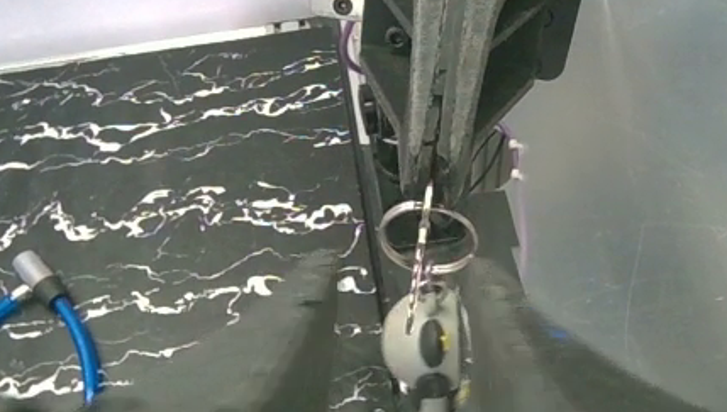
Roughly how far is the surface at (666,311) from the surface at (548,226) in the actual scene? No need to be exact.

The distance is about 13 centimetres.

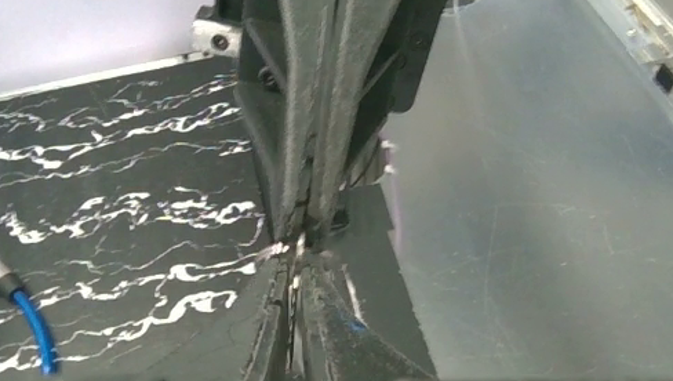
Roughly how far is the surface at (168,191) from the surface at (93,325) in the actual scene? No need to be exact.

The distance is about 18 centimetres.

